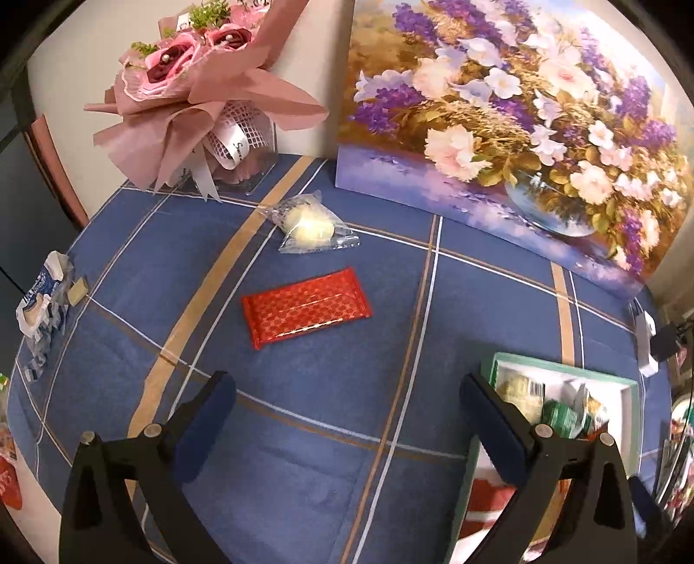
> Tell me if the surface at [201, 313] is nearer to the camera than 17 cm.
No.
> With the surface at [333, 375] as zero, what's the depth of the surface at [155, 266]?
Roughly 5.4 cm.
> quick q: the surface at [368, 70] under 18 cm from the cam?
No.
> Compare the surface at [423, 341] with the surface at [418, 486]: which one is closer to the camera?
The surface at [418, 486].
